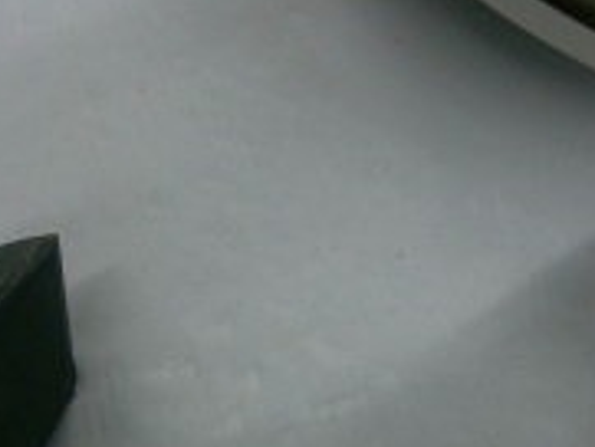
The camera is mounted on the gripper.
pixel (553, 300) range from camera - 0.10 metres.
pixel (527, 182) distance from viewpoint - 0.11 metres.
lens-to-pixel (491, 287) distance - 0.10 metres.
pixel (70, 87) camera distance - 0.11 metres.
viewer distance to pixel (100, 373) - 0.10 metres.
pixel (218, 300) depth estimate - 0.10 metres.
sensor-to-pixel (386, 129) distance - 0.11 metres.
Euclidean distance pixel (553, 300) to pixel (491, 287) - 0.01 metres.
